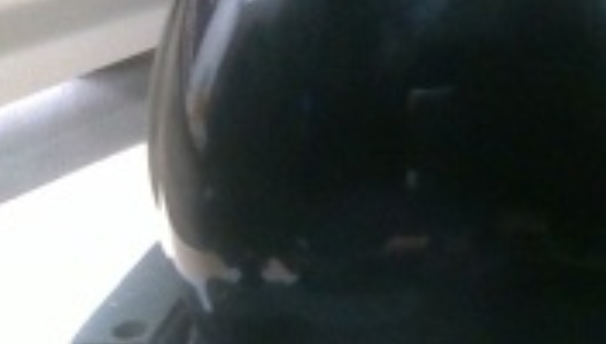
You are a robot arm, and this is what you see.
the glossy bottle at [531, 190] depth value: 4.8 cm
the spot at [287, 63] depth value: 5.3 cm
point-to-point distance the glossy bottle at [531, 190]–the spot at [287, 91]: 1.8 cm
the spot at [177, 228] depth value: 6.6 cm
